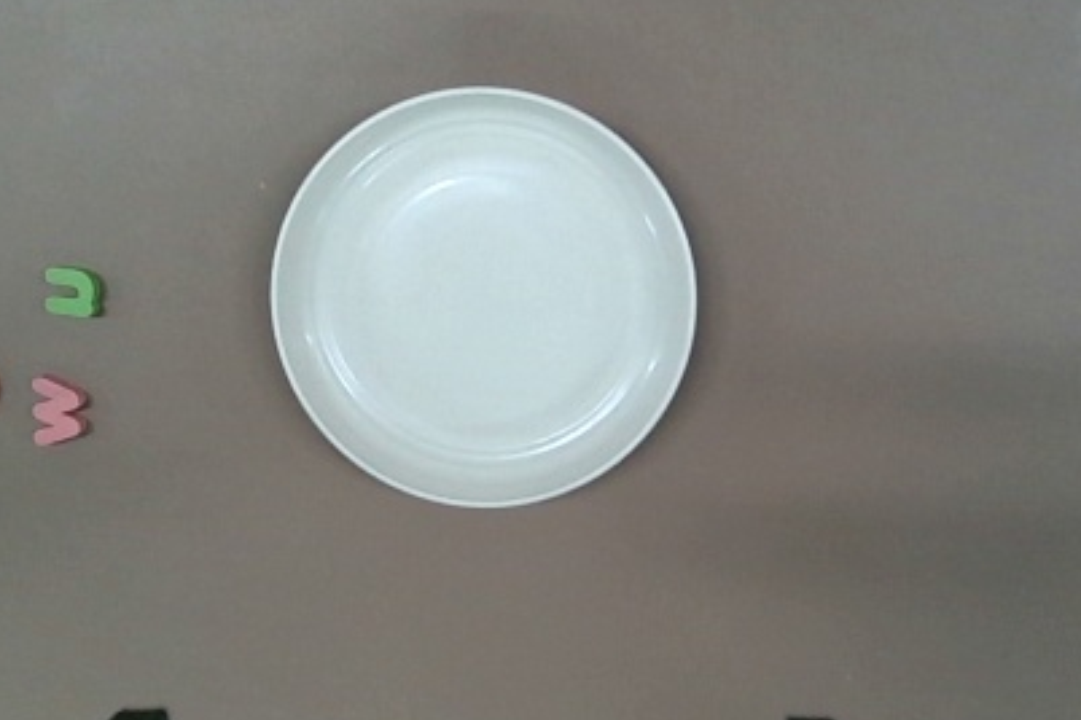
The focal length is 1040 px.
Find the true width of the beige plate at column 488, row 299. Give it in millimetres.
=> 199
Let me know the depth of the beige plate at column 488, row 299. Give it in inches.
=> 19.9
